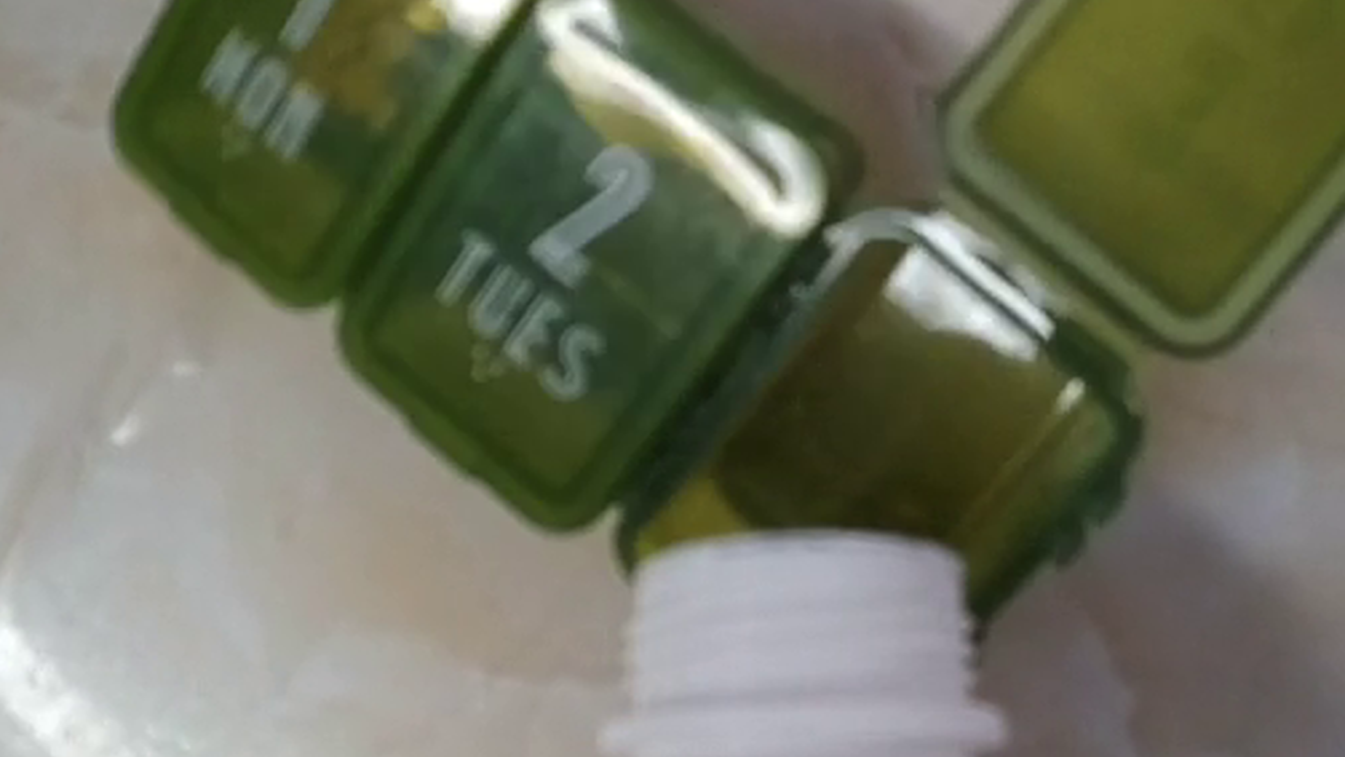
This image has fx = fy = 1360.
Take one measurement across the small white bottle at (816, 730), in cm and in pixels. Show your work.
Real span: about 2.7 cm
Opposite edges: (608, 730), (1001, 730)
Span in pixels = 1001 - 608 = 393 px
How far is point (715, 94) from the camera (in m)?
0.103
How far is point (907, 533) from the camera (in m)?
0.107
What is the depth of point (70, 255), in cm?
13.4
